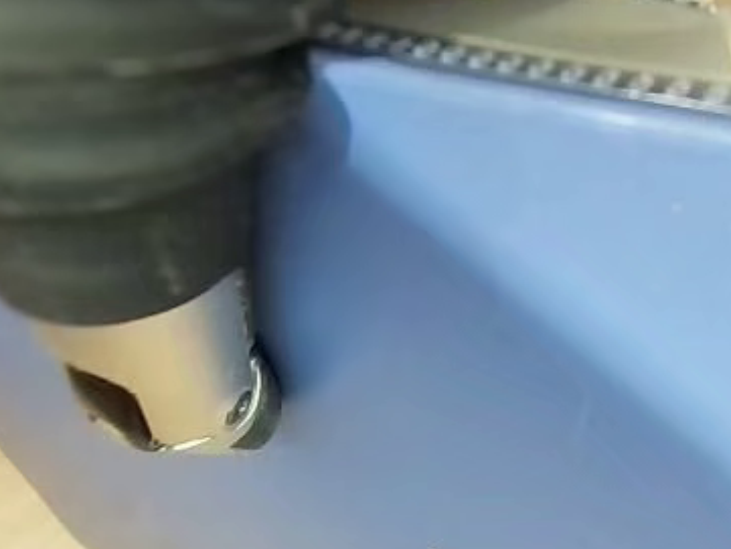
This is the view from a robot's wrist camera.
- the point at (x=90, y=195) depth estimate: 6.8 centimetres.
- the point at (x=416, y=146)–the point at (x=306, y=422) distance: 5.9 centimetres.
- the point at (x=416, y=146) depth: 7.0 centimetres.
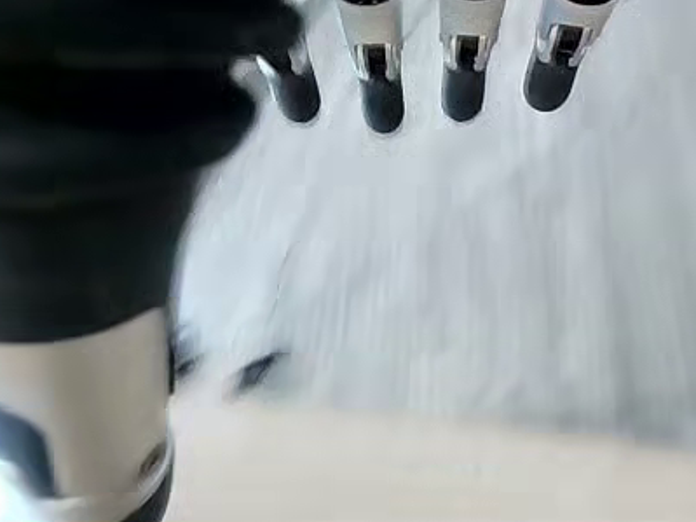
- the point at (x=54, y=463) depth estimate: 8.6 centimetres.
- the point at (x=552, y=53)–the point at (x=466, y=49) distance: 2.5 centimetres.
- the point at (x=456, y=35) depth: 16.3 centimetres.
